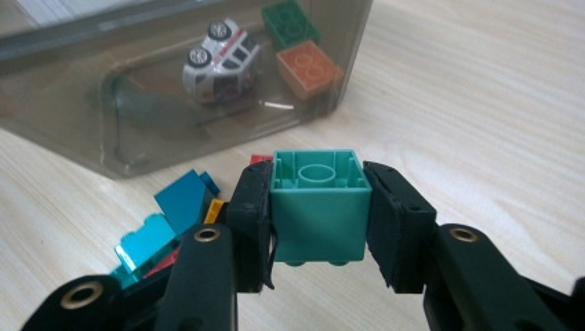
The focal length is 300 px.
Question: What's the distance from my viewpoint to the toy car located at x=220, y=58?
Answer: 14.2 cm.

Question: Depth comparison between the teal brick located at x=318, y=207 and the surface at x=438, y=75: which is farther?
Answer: The surface at x=438, y=75.

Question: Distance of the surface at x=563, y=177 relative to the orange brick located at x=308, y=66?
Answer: 19.2 cm.

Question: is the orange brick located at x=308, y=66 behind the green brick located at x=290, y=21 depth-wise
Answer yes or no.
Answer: Yes.

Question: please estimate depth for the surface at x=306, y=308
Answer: 17.8 cm.

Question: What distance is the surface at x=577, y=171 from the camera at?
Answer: 20.6 cm.

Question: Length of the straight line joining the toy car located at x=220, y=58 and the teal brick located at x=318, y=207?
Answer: 9.3 cm.

